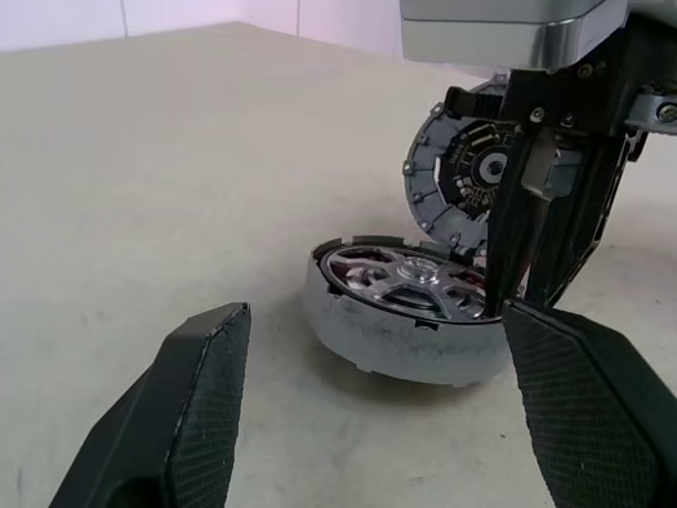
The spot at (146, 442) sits 0.060 meters from the camera.
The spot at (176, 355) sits 0.073 meters from the camera.
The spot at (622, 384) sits 0.067 meters from the camera.
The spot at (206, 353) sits 0.073 meters from the camera.
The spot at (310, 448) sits 0.174 meters from the camera.
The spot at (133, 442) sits 0.060 meters from the camera.
